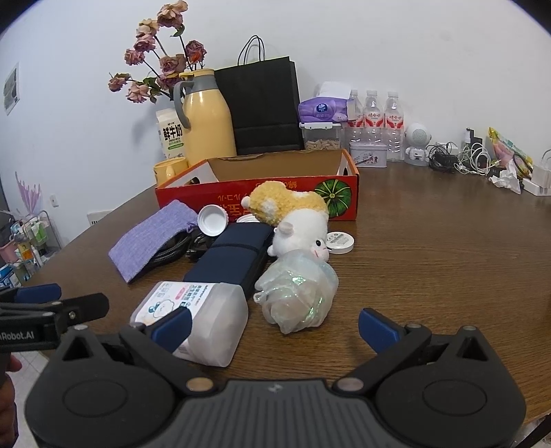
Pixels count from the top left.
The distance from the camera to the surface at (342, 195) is 35 cm.
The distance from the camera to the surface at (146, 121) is 84 cm.
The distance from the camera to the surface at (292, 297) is 17 cm.
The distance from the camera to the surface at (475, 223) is 33 cm.
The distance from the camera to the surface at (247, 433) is 4 cm.
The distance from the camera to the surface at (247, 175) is 59 cm.
